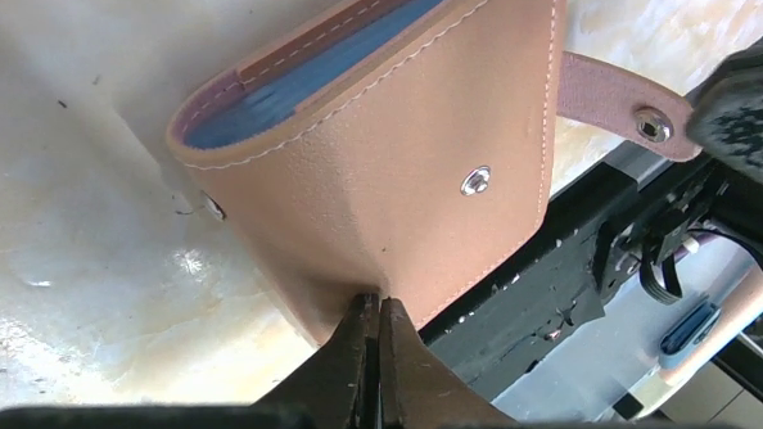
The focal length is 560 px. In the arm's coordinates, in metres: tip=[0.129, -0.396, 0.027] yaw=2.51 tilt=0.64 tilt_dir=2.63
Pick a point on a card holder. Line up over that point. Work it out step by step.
Card holder: pixel (361, 147)
Where the gripper would land: (343, 276)
Gap right in the image ≈ -0.005 m (as if seen from straight overhead; perspective puts the point's pixel right of the landing spot)
Gap up in the image ≈ 0.057 m
Image right, in the arm's axes = (cos(yaw), sin(yaw)) = (cos(2.51), sin(2.51)) = (-0.807, 0.590)
Image up, in the arm's axes = (-sin(yaw), cos(yaw)) = (-0.590, -0.807)
Move = gap right × image right + gap up × image up = -0.005 × (-0.807, 0.590) + 0.057 × (-0.590, -0.807) = (-0.030, -0.049) m
Target = tip + move = (0.129, -0.396) + (-0.030, -0.049) = (0.099, -0.445) m
Length of the move = √((-0.030)² + (-0.049)²) = 0.057 m
Lined up before the move (within 0.02 m)? 0.057 ≥ 0.02, so no
